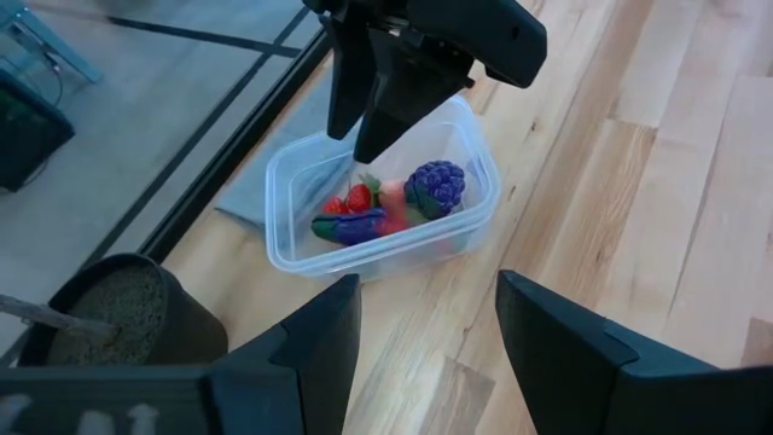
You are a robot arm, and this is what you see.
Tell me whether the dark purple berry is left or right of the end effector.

right

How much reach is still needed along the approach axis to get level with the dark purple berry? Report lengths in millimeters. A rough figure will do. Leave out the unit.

217

